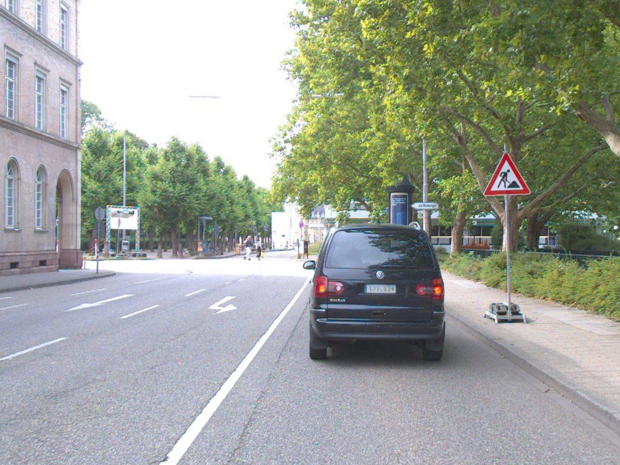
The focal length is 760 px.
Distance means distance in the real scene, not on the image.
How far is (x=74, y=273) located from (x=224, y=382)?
2874 cm

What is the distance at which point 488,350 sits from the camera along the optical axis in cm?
1085

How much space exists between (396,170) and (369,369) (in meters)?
29.8

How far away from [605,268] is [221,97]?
27612 millimetres

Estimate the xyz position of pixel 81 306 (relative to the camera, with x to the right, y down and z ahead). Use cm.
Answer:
(-513, 158, 1741)

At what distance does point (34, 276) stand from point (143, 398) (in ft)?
87.6

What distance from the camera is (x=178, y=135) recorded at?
64.9 metres

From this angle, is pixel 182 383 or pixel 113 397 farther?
pixel 182 383

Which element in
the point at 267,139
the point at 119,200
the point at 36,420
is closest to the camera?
the point at 36,420

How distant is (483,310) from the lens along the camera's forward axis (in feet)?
51.8

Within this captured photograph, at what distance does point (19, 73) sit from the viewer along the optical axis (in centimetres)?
3263

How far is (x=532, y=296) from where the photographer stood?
61.9 feet

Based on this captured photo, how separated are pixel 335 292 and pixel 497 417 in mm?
2747

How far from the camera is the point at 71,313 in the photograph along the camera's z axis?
1535cm

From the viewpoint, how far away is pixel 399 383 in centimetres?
809

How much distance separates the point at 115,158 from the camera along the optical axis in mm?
71625

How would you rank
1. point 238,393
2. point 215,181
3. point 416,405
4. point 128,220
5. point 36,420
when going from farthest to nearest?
point 215,181, point 128,220, point 238,393, point 416,405, point 36,420

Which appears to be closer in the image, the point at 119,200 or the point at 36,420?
the point at 36,420

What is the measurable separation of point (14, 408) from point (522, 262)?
1756cm

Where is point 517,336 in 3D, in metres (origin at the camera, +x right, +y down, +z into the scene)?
(3.18, 1.51, 11.41)

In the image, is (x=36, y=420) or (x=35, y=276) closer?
(x=36, y=420)

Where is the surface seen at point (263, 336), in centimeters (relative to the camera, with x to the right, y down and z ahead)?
(-74, 158, 1218)

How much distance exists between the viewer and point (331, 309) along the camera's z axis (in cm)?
886
